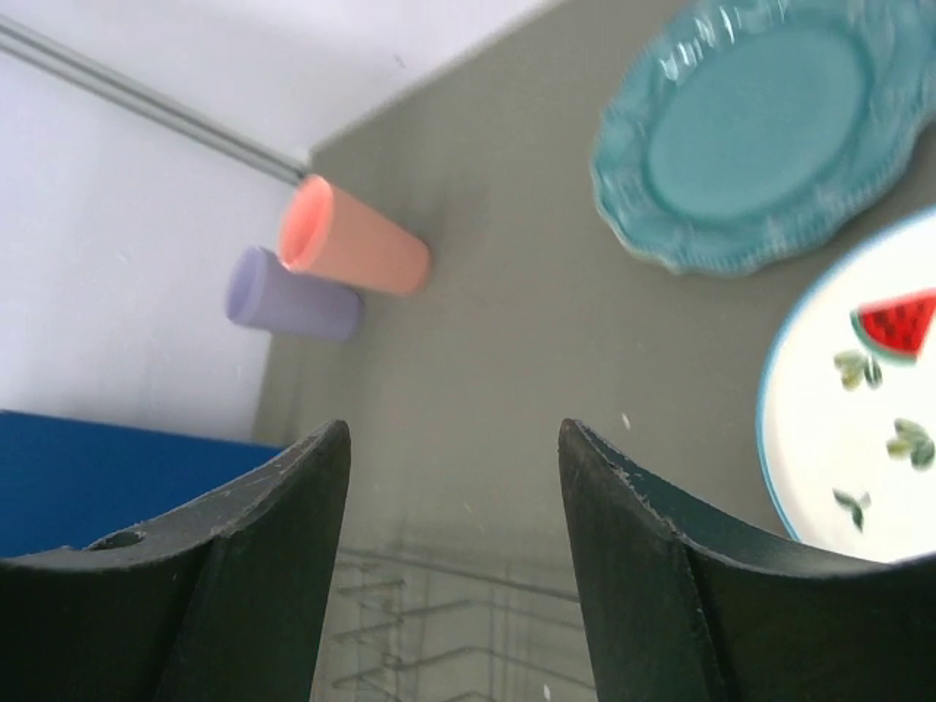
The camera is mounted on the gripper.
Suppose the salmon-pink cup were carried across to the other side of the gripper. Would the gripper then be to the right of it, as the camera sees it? no
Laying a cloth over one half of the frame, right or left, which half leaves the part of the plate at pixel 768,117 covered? right
